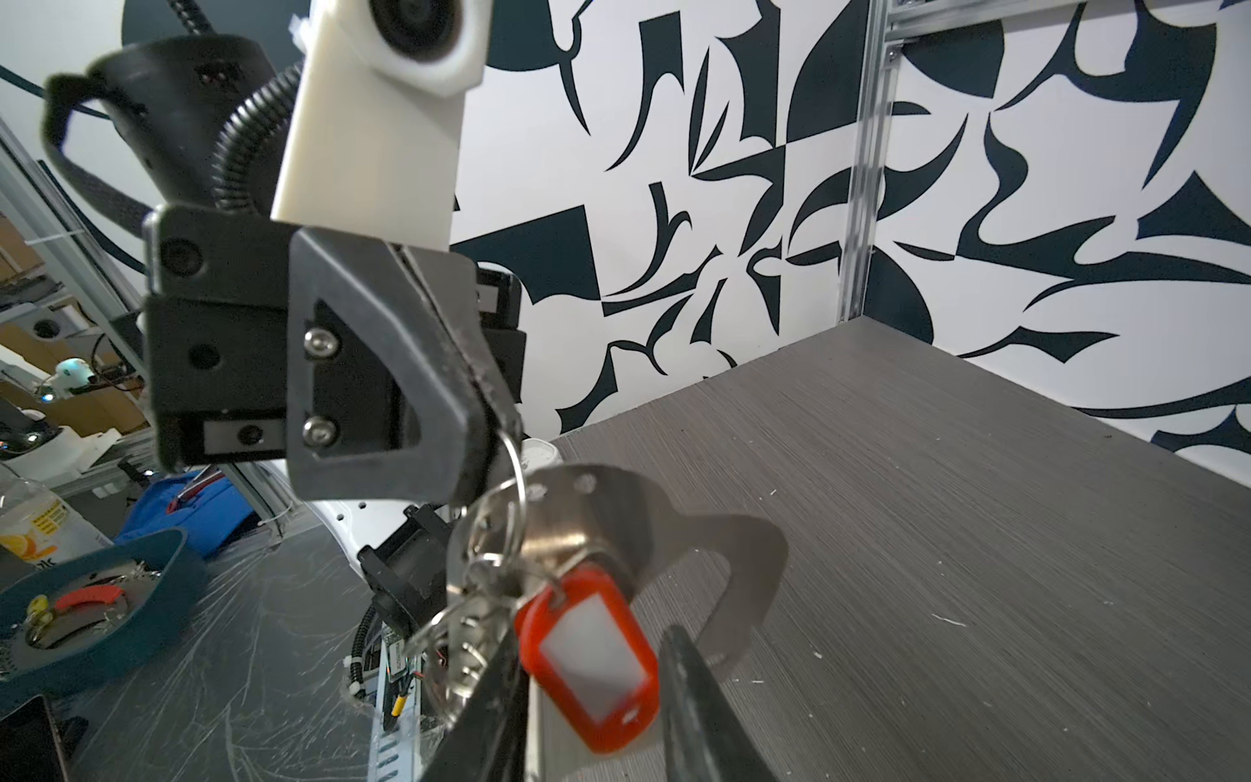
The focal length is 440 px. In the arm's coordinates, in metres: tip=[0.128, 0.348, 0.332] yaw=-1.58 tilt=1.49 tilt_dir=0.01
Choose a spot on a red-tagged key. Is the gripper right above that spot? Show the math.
Red-tagged key: pixel (588, 658)
Going straight down, the gripper lands at: (591, 646)
Error right in the picture ~ 0.002 m
Error up in the picture ~ -0.009 m
Picture right, in the arm's axes = (cos(yaw), sin(yaw)) = (cos(-1.58), sin(-1.58)) = (-0.009, -1.000)
Picture up, in the arm's axes = (-sin(yaw), cos(yaw)) = (1.000, -0.009)
Move = error right * picture right + error up * picture up = 0.002 * (-0.009, -1.000) + (-0.009) * (1.000, -0.009) = (-0.009, -0.002) m
Target = tip + move = (0.128, 0.348) + (-0.009, -0.002) = (0.119, 0.346) m
Length of the move = sqrt((-0.009)**2 + (-0.002)**2) = 0.009 m
Lined up (within 0.02 m)? 0.009 < 0.02, so yes
